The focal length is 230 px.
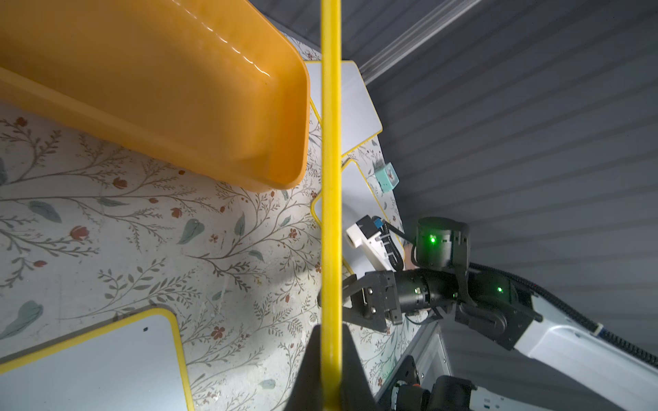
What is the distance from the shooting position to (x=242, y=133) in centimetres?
35.0

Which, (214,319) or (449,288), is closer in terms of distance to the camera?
(214,319)

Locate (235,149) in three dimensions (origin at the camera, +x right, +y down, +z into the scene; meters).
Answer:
(-0.136, -0.075, 0.336)

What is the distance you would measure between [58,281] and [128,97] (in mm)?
180

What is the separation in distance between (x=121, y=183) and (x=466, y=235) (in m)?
0.398

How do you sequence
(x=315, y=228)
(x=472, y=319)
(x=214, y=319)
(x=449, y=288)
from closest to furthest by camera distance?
(x=214, y=319), (x=472, y=319), (x=449, y=288), (x=315, y=228)

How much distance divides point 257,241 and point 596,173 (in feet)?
2.196

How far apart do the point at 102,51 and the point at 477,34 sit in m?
0.721

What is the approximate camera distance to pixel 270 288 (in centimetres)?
32.7

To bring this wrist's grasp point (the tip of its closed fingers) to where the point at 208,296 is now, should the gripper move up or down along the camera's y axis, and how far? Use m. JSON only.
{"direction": "down", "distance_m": 0.048}

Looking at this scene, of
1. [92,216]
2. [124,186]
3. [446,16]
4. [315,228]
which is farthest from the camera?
[446,16]

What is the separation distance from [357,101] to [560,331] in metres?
0.589

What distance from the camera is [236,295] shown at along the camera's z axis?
0.951ft

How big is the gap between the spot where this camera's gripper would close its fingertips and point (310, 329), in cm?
29.5

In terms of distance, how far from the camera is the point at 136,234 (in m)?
0.233

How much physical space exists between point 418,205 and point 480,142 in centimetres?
21.8

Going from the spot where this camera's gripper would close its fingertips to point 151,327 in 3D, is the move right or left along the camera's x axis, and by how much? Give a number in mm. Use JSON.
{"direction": "left", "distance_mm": 171}

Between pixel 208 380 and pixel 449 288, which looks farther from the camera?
pixel 449 288

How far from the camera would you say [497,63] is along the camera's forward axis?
54.4 cm

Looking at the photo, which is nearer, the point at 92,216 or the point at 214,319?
the point at 92,216

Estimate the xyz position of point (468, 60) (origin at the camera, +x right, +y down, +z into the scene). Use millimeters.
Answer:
(352, -340, 579)

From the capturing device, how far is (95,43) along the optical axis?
0.789 feet

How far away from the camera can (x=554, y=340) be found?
0.260 m

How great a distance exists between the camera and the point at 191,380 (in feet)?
0.781

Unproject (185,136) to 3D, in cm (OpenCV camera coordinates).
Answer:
(-17.9, -8.0, 28.8)

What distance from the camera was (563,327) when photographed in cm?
26.3

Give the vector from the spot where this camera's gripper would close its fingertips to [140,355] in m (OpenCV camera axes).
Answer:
(-0.174, 0.079, 0.117)
